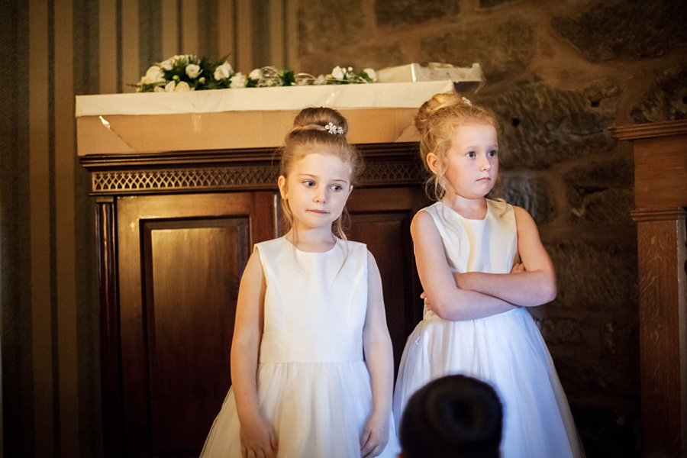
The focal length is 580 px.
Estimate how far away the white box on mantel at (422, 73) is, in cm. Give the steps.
Opposite edges: (376, 77), (485, 78)
Actual size ≈ 36.4 cm
Size in the image = √((485 − 376)² + (78 − 77)²) = 109 px
Distance from the camera = focal length × actual size / size in the image = 580 × 36.4 / 109 = 193.7 cm
